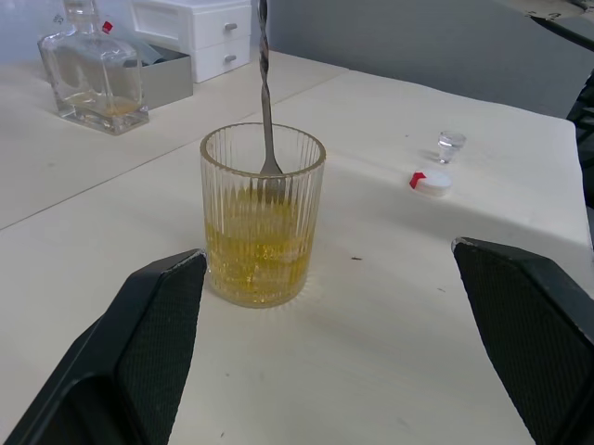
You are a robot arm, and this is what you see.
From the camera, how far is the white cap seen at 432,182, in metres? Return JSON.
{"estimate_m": 0.37}
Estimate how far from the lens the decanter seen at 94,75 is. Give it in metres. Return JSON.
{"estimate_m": 0.38}
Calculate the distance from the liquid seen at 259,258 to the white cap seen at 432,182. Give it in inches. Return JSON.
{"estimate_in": 9}
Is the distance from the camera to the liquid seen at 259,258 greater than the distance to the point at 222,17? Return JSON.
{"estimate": false}
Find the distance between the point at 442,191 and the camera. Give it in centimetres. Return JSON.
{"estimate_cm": 36}
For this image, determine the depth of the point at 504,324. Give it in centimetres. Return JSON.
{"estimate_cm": 8}
